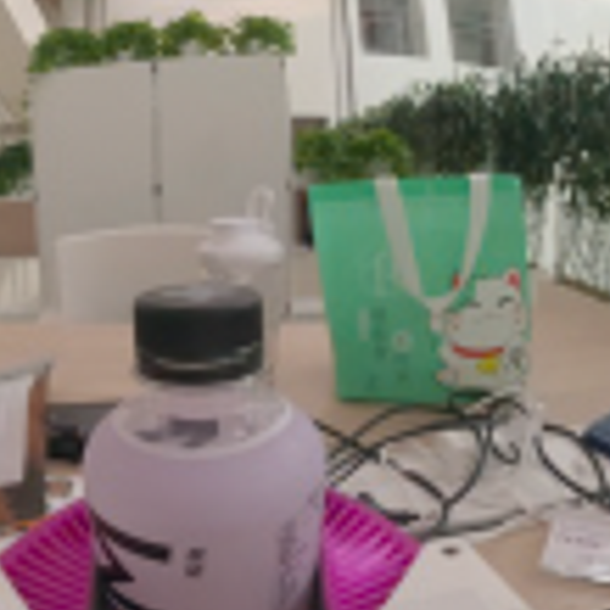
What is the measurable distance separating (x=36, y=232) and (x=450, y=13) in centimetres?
597.6

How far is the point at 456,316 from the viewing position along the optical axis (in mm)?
517

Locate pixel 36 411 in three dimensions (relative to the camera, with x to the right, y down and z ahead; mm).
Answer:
(-244, 101, 396)

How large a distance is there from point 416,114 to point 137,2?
16.393ft

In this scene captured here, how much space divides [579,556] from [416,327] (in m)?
0.307

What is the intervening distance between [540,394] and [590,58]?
2799 millimetres

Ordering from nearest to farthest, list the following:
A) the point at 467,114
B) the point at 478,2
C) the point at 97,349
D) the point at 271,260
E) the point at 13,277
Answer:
the point at 271,260
the point at 97,349
the point at 13,277
the point at 467,114
the point at 478,2

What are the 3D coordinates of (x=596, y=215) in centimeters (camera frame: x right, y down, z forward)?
(186.1, -52.7, 261.3)

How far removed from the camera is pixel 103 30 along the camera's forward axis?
2537mm

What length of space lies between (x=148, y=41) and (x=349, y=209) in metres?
2.742

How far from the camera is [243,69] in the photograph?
8.656 feet

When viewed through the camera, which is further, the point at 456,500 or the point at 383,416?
the point at 383,416

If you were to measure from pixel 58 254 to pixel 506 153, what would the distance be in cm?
347.1

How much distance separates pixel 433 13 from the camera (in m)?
5.801

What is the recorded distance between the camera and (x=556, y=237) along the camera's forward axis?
313.4 centimetres

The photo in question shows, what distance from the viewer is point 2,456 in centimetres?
34.8

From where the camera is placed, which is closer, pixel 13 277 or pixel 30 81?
pixel 30 81

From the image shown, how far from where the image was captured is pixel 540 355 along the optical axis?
2.393ft

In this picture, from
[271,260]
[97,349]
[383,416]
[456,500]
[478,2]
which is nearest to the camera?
[456,500]

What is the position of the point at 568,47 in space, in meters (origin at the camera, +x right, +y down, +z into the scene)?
(1.826, -1.616, 2.499)

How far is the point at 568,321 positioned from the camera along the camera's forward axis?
0.908 meters

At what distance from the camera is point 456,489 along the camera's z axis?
0.382 metres

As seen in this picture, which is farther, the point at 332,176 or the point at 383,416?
the point at 332,176
